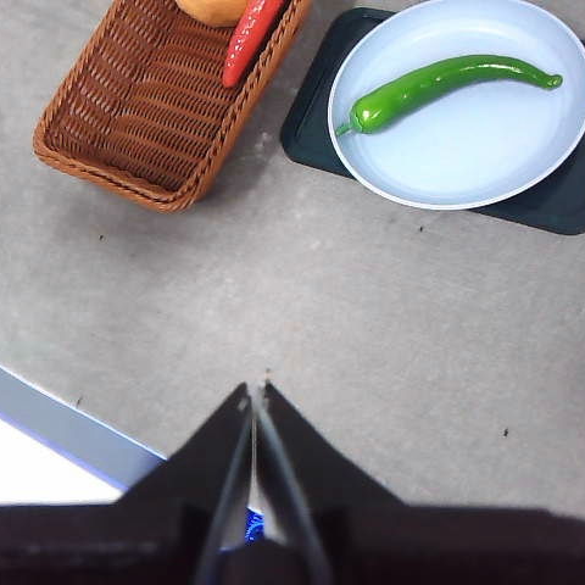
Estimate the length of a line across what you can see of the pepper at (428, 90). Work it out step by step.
Physical span: about 14.4 cm
Edge pixels: (351, 110), (533, 65)
Span in pixels = sqrt((533 - 351)^2 + (110 - 65)^2) = 187 px
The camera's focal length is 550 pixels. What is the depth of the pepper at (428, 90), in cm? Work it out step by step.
Distance from the camera = focal length * physical span / span in pixels = 550 * 14.4 / 187 = 42.4 cm
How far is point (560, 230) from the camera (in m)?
0.411
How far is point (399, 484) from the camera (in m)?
0.396
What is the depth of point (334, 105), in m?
0.470
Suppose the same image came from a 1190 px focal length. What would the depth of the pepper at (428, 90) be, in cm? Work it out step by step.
Distance from the camera = focal length * physical span / span in pixels = 1190 * 14.4 / 187 = 91.6 cm
